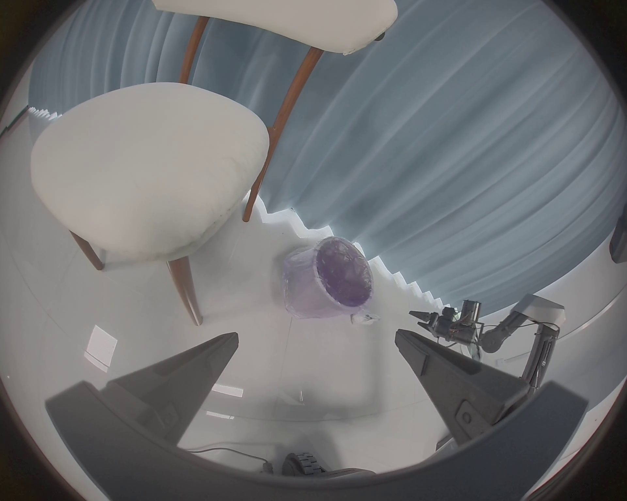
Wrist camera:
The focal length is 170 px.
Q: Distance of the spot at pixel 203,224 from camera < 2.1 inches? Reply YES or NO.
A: NO
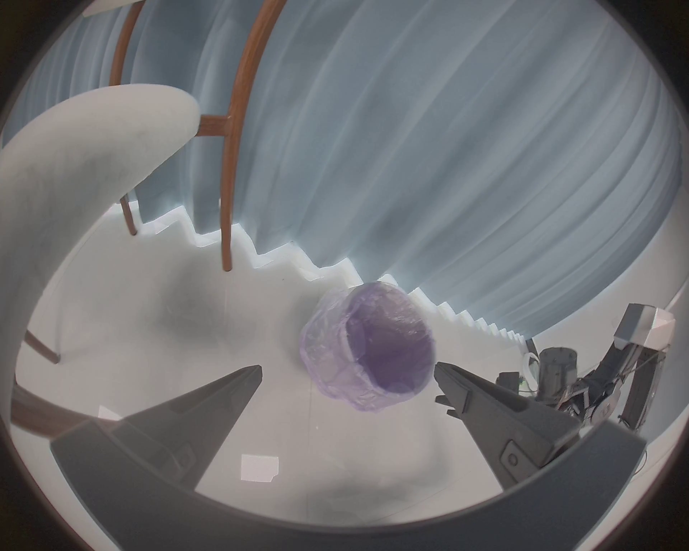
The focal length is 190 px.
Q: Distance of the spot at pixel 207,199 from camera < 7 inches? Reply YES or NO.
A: NO
